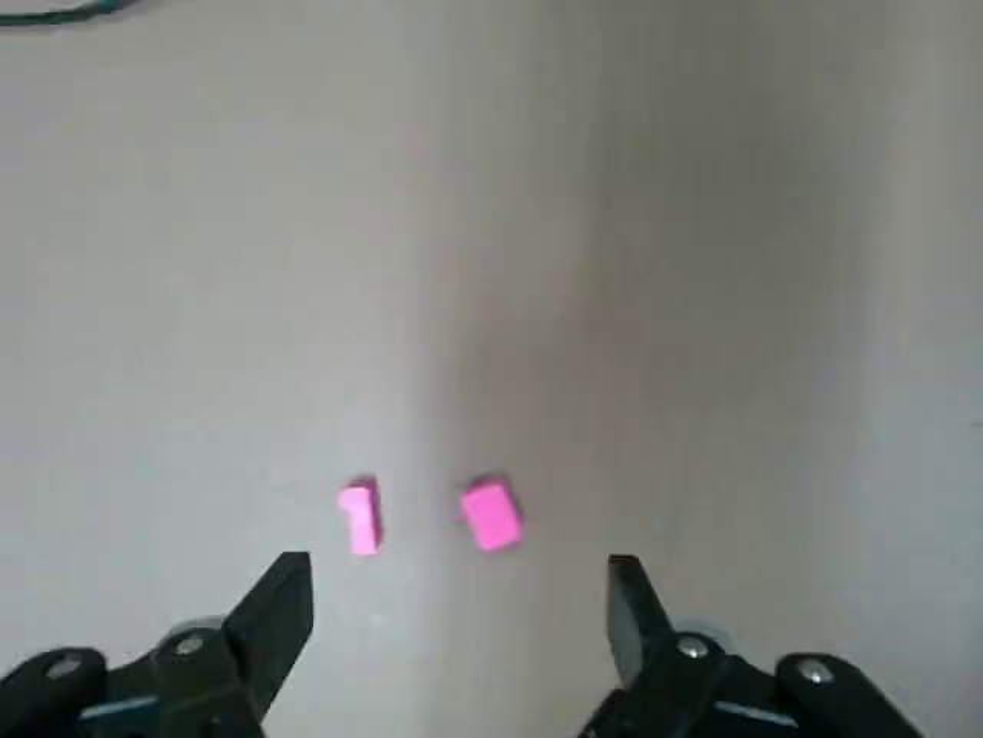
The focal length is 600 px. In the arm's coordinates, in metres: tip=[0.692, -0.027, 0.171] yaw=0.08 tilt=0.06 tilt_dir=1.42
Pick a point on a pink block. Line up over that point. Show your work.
Pink block: pixel (486, 503)
Spot straight below the gripper: (479, 450)
Offset right in the picture ≈ 0.004 m
Offset up in the picture ≈ -0.026 m
Picture right, in the arm's axes = (cos(yaw), sin(yaw)) = (cos(0.08), sin(0.08)) = (0.997, 0.080)
Picture up, in the arm's axes = (-sin(yaw), cos(yaw)) = (-0.080, 0.997)
Move = offset right × picture right + offset up × picture up = 0.004 × (0.997, 0.080) + (-0.026) × (-0.080, 0.997) = (0.006, -0.026) m
Target = tip + move = (0.692, -0.027) + (0.006, -0.026) = (0.698, -0.053) m
Length of the move = √(0.006² + (-0.026)²) = 0.027 m
Already lined up (within 0.02 m)? 0.027 ≥ 0.02, so no
